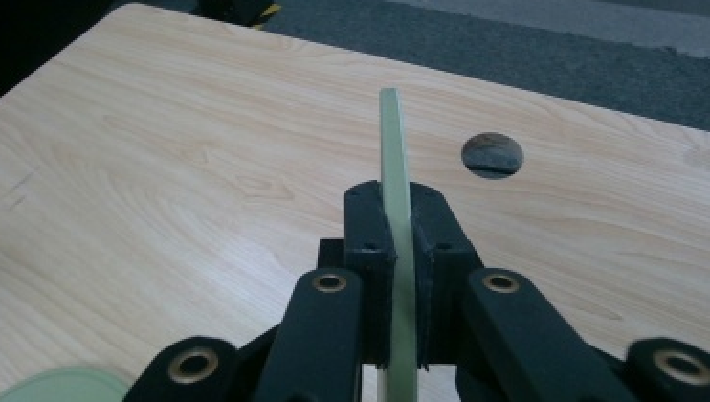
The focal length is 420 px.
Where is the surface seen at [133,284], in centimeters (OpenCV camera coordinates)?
(-17.4, 6.5, 32.5)

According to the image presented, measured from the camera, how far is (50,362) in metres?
0.299

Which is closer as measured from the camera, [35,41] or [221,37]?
[221,37]

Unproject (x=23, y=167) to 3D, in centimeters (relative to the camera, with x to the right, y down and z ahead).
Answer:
(-33.5, -3.4, 41.6)

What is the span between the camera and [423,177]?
34.2 cm

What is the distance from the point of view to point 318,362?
54 millimetres

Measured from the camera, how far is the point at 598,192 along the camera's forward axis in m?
0.312

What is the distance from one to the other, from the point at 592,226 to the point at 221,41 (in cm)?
43.3

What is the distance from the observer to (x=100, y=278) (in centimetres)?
33.2

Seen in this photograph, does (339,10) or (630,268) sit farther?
(339,10)

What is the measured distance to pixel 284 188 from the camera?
0.355 meters

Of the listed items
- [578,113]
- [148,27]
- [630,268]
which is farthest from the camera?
[148,27]

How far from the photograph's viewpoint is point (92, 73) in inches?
19.24

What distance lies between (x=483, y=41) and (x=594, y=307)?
1.195 m

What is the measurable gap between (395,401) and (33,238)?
0.409 m

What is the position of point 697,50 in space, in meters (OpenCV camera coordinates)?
(0.950, -0.417, 1.137)

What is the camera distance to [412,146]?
0.361 m

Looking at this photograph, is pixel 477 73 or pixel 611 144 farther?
pixel 477 73

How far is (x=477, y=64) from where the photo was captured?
4.050ft

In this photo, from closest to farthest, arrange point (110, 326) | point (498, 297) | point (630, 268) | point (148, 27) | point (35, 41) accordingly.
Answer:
point (498, 297)
point (630, 268)
point (110, 326)
point (148, 27)
point (35, 41)

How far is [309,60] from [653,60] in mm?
1151

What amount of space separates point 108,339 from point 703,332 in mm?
393

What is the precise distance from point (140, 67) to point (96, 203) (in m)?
0.192
